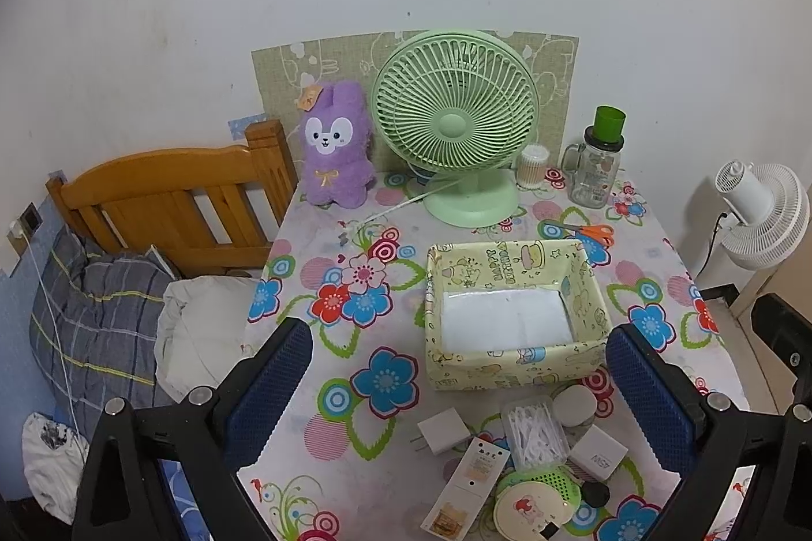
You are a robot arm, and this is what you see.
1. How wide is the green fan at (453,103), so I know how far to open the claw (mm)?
220
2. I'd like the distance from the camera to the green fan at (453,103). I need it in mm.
410
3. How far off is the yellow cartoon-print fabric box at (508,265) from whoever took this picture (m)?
0.461
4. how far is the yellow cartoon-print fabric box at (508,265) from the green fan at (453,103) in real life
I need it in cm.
21.7
